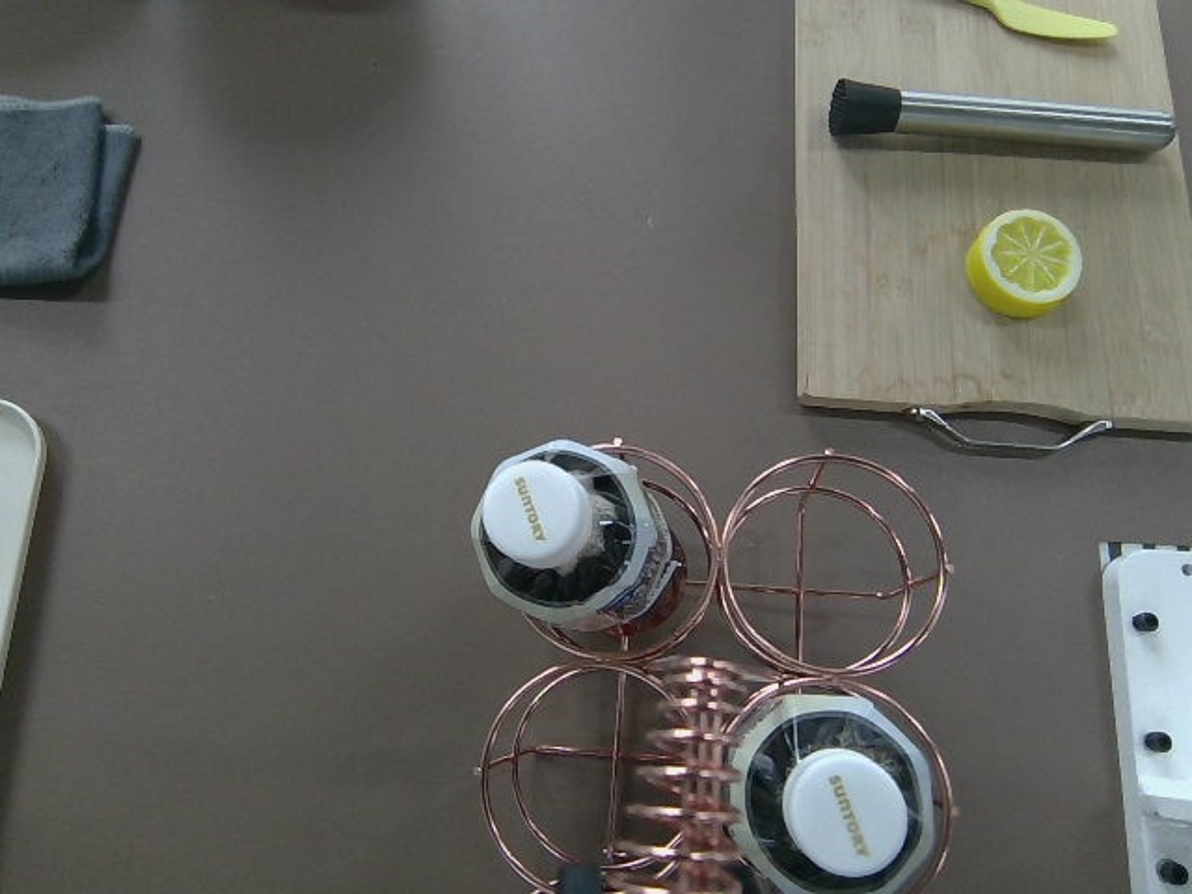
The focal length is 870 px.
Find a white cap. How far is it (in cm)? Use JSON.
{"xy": [535, 511], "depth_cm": 28.3}
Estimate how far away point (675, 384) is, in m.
0.50
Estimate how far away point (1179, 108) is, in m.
0.57
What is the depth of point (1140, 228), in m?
0.53
